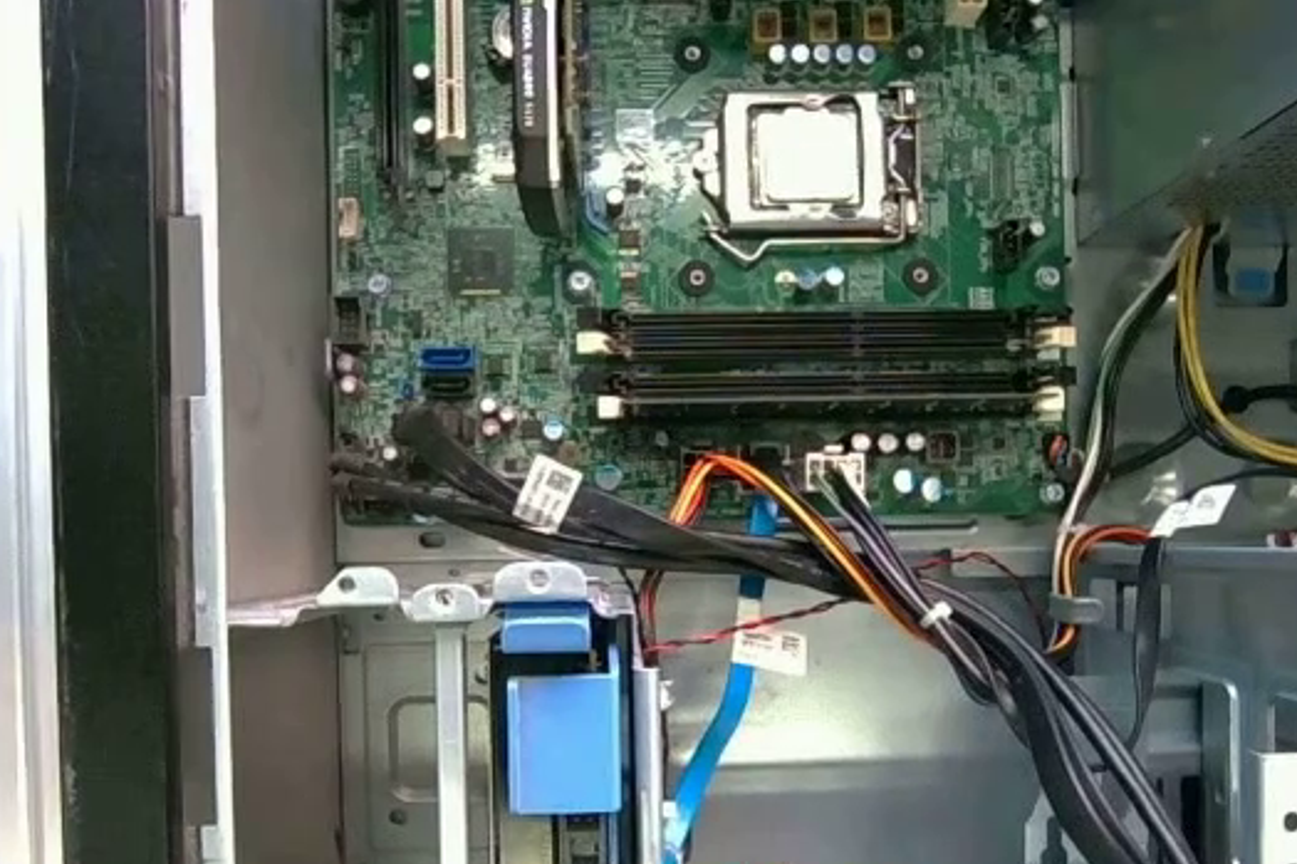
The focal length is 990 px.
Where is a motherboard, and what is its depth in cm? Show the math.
Pixel: (676, 204)
Opposite edges: (332, 233), (1063, 233)
Size in the image = 1063 - 332 = 731 px
True size ≈ 24.2 cm
Depth = focal length · true size / size in the image = 990 · 24.2 / 731 = 32.8 cm
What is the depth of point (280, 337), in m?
0.27
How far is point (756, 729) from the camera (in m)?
0.35
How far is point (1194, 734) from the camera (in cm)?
33.5
